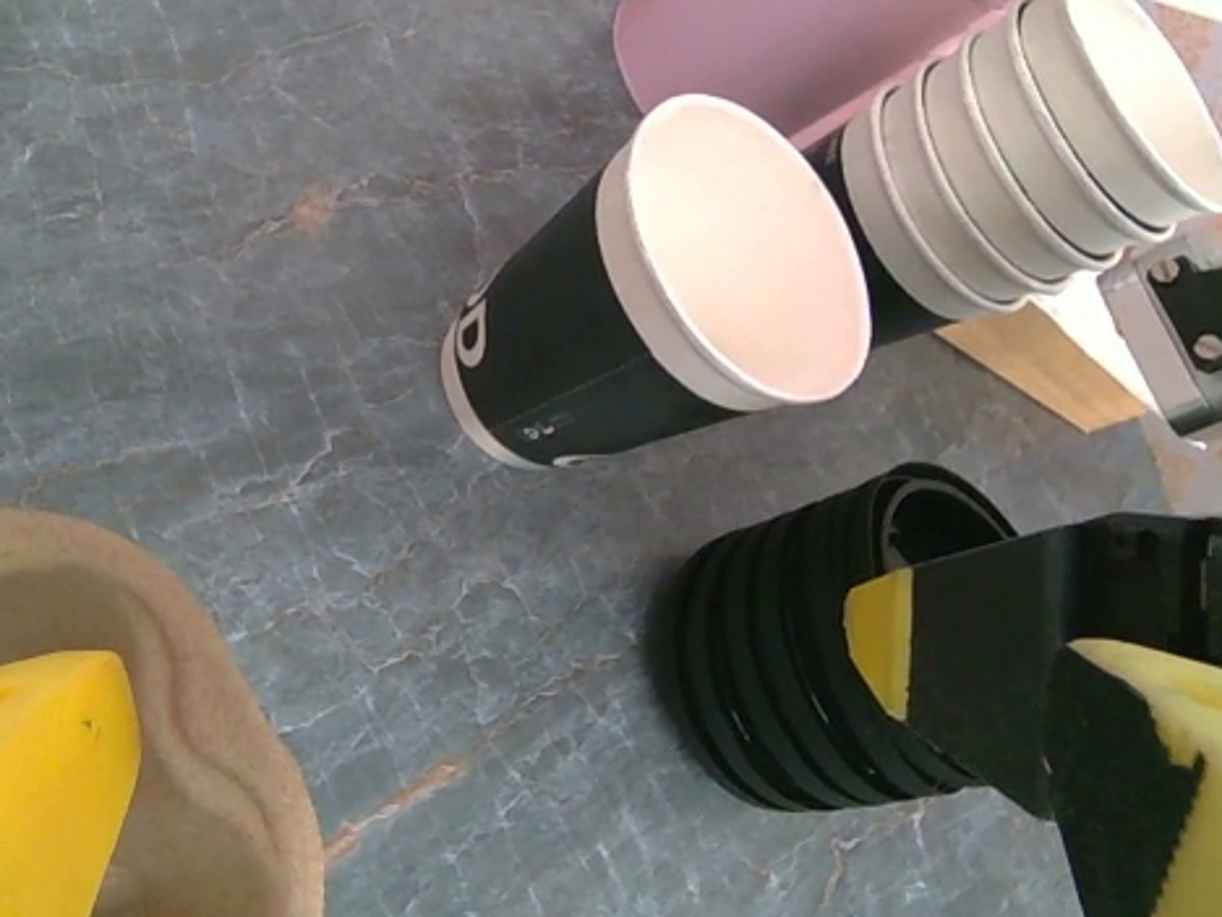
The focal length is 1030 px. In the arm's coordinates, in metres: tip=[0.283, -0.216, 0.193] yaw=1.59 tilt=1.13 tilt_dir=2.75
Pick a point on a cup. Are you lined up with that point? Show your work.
Cup: pixel (690, 296)
Spot straight below the gripper: (160, 793)
Gap right in the picture ≈ 0.088 m
Gap up in the picture ≈ 0.109 m
Picture right, in the arm's axes = (cos(yaw), sin(yaw)) = (cos(1.59), sin(1.59)) = (-0.019, 1.000)
Picture up, in the arm's axes = (-sin(yaw), cos(yaw)) = (-1.000, -0.019)
Move = gap right × picture right + gap up × picture up = 0.088 × (-0.019, 1.000) + 0.109 × (-1.000, -0.019) = (-0.111, 0.086) m
New position = tip + move = (0.283, -0.216) + (-0.111, 0.086) = (0.172, -0.130) m
Distance to move = √((-0.111)² + 0.086²) = 0.140 m
Lined up (within 0.02 m)? 0.140 ≥ 0.02, so no
